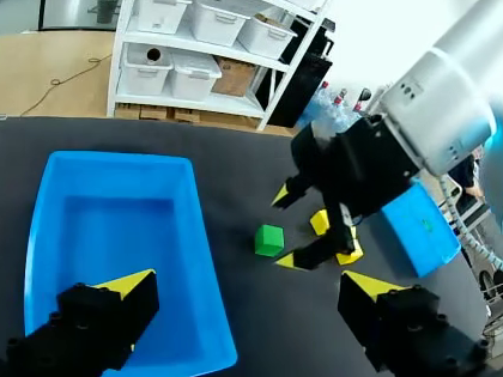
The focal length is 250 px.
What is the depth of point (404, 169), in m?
0.195
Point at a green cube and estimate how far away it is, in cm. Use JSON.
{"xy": [268, 239], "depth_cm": 31.6}
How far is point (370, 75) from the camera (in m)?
2.244
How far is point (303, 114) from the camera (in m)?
2.044
